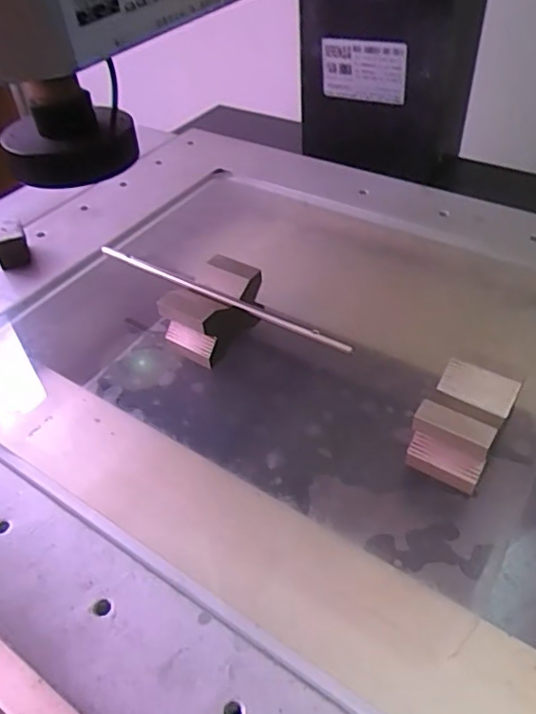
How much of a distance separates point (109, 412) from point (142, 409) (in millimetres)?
50

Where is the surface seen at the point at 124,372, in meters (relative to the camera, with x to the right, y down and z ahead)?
(-0.091, 0.010, 0.362)

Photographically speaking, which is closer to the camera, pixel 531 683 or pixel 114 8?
pixel 114 8

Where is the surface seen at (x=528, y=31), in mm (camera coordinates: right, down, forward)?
(293, -366, 644)

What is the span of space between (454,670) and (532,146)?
2.277 ft

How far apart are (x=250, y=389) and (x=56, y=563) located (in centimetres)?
14.1

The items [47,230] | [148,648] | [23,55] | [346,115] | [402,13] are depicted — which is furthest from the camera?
[346,115]

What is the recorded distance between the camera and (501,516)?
0.284 metres

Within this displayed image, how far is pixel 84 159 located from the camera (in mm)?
309

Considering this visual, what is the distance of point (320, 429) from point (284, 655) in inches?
4.78

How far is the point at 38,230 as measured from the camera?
1.547 ft

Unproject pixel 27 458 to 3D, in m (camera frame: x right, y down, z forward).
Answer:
(-0.135, 0.057, 0.322)

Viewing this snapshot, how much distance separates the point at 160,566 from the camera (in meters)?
0.275

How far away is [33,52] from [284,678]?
26.7cm

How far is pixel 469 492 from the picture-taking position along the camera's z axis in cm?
29.1

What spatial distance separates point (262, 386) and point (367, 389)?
0.063 metres

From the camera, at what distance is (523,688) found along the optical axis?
0.260m

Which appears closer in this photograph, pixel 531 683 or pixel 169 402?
pixel 531 683

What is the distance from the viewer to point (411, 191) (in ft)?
1.641

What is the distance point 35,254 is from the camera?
1.482 ft

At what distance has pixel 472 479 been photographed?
0.288 m

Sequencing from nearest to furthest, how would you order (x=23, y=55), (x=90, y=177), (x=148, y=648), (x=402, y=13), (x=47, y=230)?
1. (x=23, y=55)
2. (x=148, y=648)
3. (x=90, y=177)
4. (x=47, y=230)
5. (x=402, y=13)

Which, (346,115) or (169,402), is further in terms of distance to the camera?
(346,115)
